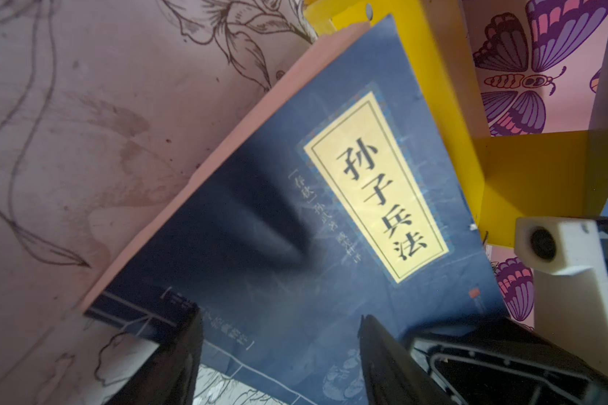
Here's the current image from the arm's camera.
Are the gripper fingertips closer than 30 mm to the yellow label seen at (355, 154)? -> No.
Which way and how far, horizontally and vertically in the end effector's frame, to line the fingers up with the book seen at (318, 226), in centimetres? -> Right by 1.8 cm, then up by 2.8 cm.
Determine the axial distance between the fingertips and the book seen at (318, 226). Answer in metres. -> About 0.024 m.
